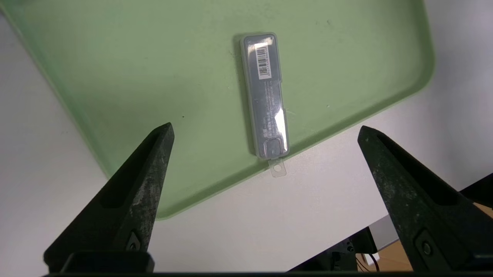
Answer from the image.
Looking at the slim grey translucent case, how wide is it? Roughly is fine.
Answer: About 3 cm, judging by the image.
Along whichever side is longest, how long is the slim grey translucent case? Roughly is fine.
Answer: Best guess, 12 cm.
